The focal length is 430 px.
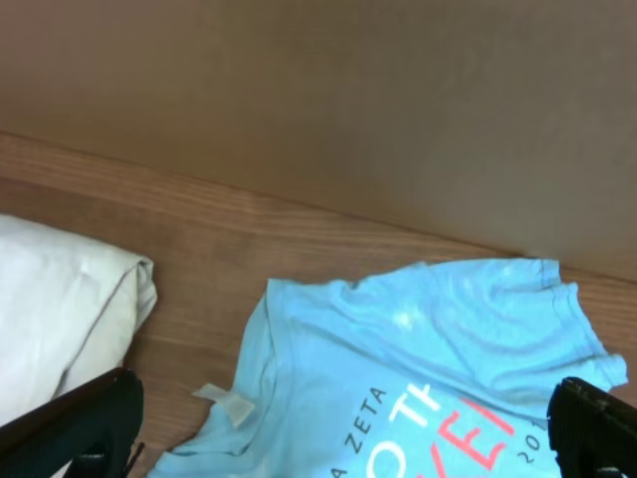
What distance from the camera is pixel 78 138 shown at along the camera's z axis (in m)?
0.44

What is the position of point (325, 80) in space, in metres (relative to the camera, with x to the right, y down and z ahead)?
(0.005, -0.098, 0.267)

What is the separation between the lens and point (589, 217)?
0.34 m

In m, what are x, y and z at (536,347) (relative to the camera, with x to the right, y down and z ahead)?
(0.219, 0.108, 0.414)

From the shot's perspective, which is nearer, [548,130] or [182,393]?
[548,130]

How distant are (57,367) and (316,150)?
0.25 metres

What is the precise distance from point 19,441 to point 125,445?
31 millimetres

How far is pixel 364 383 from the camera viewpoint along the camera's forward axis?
15.53 inches

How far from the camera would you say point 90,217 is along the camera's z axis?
44.3 centimetres

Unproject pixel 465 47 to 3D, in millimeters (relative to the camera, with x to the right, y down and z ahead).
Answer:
(75, -97, 214)

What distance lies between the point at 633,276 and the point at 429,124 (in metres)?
0.32

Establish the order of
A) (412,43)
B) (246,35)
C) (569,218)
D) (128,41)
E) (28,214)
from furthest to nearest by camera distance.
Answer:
(28,214) → (569,218) → (128,41) → (246,35) → (412,43)

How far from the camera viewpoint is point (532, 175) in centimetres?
30.4

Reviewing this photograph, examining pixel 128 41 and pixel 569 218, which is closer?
pixel 128 41

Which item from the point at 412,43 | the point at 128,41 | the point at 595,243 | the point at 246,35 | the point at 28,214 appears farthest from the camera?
the point at 28,214

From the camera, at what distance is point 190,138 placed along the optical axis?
0.38 m

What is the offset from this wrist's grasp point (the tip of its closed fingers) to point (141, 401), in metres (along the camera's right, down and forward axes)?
(-0.046, 0.003, 0.006)

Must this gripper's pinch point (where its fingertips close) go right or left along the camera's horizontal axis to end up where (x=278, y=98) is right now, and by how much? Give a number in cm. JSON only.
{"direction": "left", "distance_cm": 3.3}

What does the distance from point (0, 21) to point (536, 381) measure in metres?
0.52

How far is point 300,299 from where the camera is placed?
1.356ft

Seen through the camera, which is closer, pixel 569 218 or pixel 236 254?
pixel 569 218

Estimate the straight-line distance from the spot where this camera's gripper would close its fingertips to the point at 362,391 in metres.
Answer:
0.32

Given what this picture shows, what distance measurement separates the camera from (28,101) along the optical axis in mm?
393

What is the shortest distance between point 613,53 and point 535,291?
29.3 centimetres

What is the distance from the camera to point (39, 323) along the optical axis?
13.08 inches

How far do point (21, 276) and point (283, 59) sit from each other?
259 millimetres

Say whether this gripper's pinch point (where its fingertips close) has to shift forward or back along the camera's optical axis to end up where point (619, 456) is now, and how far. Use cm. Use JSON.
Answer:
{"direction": "back", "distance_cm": 2.6}
